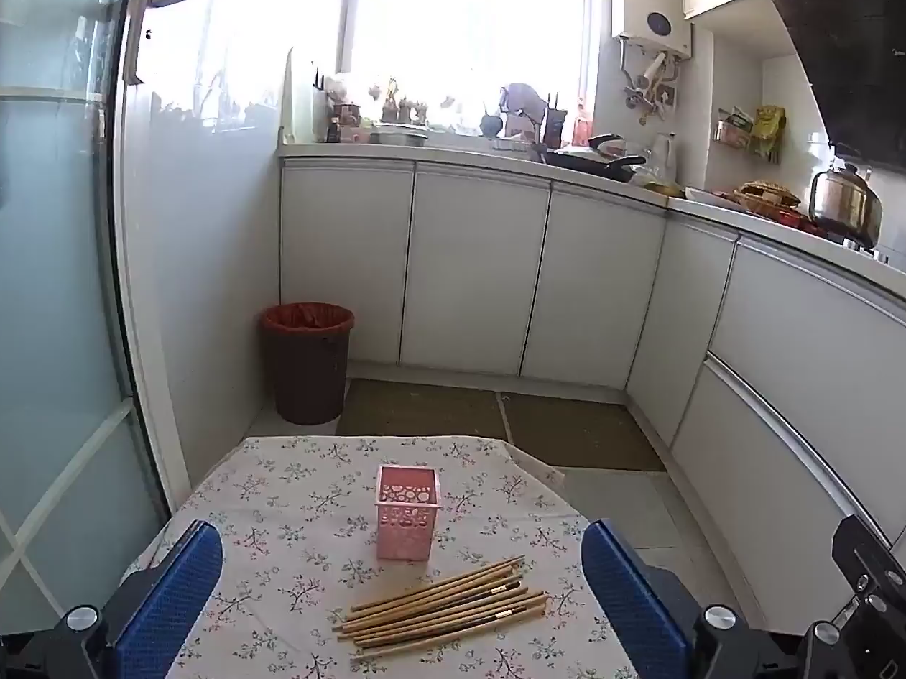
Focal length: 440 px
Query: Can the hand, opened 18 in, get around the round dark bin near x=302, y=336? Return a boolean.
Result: true
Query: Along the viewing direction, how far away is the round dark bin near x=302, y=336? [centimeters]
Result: 111.3 cm
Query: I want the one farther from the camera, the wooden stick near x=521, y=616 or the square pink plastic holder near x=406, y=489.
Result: the square pink plastic holder
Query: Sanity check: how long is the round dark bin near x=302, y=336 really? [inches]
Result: 14.6 in
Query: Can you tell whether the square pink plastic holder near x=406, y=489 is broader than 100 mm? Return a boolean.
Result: false
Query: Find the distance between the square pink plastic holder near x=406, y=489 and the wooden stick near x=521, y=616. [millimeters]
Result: 220 mm
